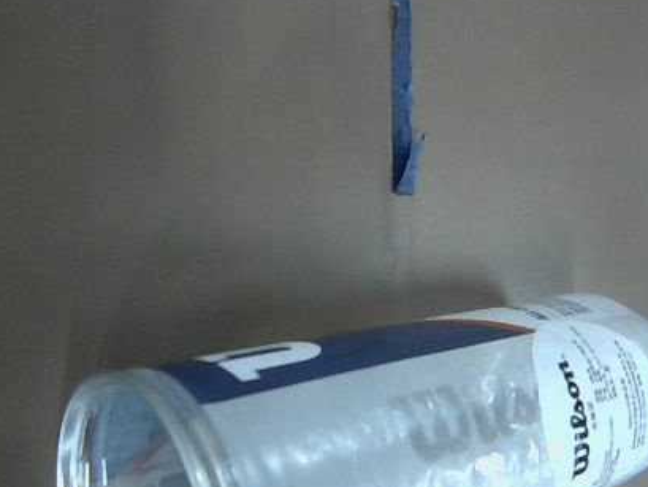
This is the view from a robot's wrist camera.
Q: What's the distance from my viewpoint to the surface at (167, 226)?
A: Approximately 20.7 centimeters.
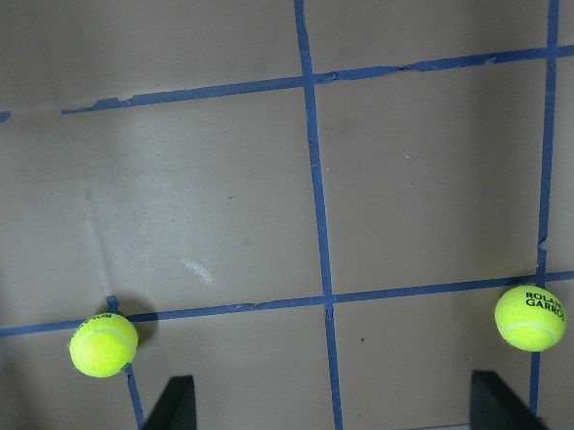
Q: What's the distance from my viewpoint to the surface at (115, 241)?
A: Approximately 49.9 centimeters.
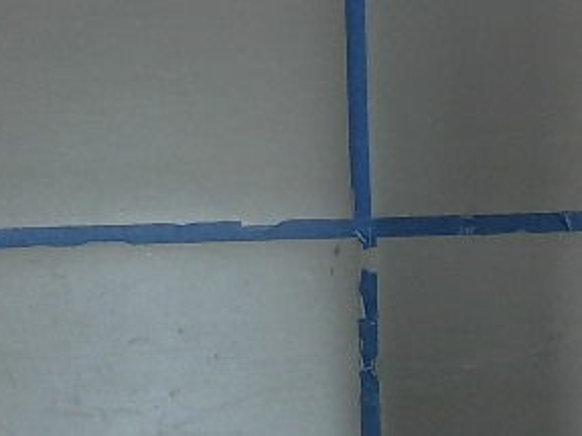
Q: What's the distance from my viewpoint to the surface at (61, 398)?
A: Approximately 49.7 centimeters.
